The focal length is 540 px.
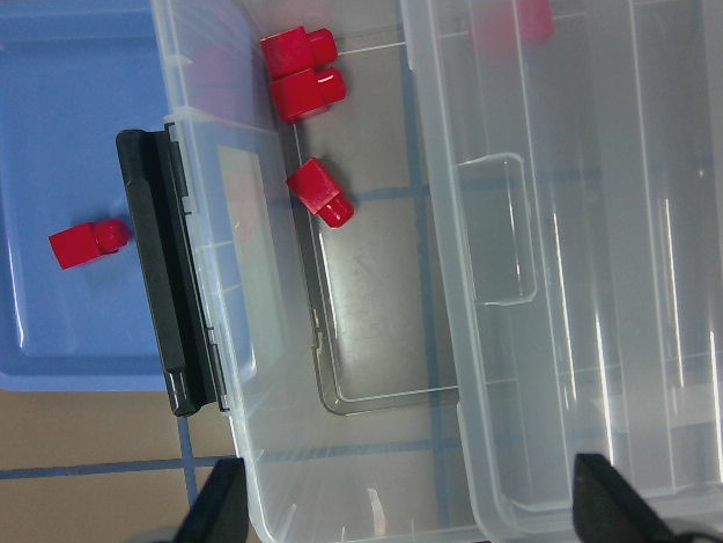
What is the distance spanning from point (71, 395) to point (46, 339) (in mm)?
57

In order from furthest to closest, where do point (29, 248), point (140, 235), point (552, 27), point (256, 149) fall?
point (29, 248) > point (552, 27) > point (256, 149) > point (140, 235)

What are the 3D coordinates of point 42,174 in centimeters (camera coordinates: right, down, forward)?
(-28.5, -8.7, 48.1)

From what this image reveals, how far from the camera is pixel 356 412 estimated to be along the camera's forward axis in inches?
19.46

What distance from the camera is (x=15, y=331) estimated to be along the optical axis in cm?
49.7

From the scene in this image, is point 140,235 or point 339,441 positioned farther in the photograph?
point 339,441

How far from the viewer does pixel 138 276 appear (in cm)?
48.8

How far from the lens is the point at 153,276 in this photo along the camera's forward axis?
322 millimetres

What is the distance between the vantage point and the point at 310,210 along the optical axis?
44.1 centimetres

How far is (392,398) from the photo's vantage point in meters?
0.491

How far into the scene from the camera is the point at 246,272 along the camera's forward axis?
0.349 metres

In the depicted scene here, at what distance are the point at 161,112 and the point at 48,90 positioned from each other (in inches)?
4.03

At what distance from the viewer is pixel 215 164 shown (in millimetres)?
325

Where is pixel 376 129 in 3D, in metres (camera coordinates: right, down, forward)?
(0.013, -0.122, 0.460)

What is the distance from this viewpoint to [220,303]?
31.8 centimetres

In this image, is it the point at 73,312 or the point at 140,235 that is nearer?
the point at 140,235

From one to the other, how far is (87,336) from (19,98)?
0.717 ft

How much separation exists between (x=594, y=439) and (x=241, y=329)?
34.3 cm

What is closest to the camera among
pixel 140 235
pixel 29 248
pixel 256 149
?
pixel 140 235

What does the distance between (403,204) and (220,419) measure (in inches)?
10.30

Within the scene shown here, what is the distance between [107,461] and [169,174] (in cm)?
33.6

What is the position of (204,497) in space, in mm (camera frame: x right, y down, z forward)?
(-36, 52, 123)

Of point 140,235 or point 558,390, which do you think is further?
point 558,390
